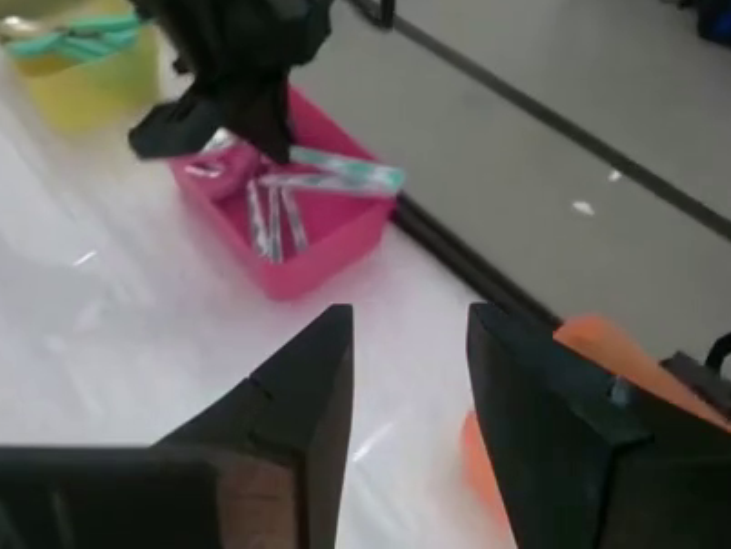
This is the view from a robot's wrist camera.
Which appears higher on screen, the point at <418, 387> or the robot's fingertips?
the robot's fingertips
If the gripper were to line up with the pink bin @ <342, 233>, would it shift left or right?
left
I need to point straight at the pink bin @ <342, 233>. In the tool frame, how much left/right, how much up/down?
1.8 cm left / 10.0 cm down
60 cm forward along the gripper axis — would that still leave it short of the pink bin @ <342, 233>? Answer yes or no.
no
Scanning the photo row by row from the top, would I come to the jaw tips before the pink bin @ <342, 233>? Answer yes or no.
no
